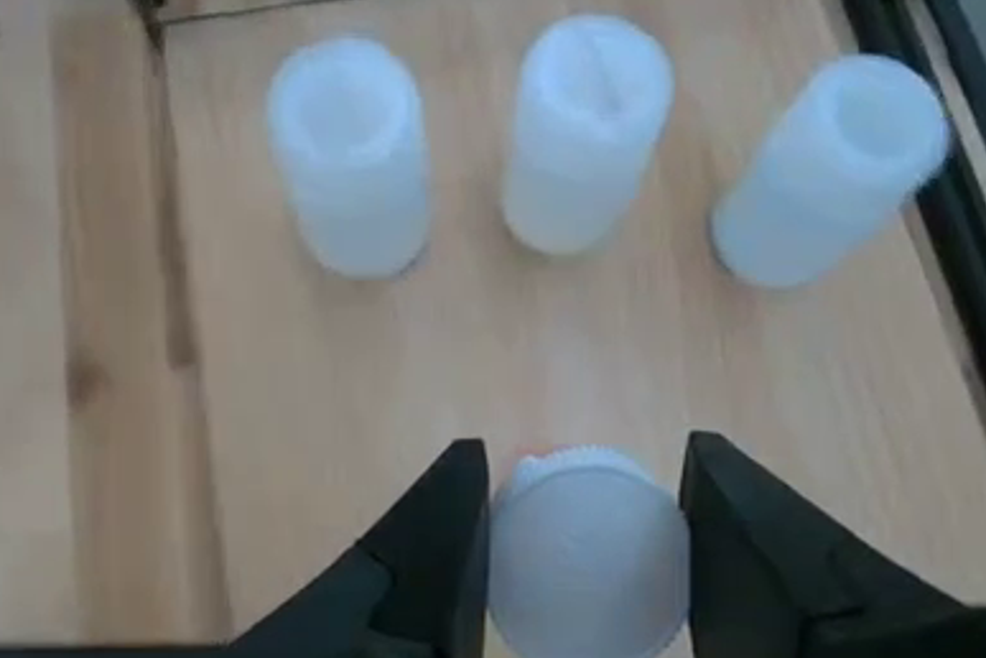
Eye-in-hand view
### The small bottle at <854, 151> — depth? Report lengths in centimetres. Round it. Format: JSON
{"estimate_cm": 17}

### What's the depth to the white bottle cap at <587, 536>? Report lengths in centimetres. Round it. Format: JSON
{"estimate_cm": 10}

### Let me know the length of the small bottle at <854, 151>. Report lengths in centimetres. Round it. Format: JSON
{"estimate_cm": 6}

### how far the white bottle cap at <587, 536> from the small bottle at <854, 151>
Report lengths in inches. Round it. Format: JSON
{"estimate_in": 5}

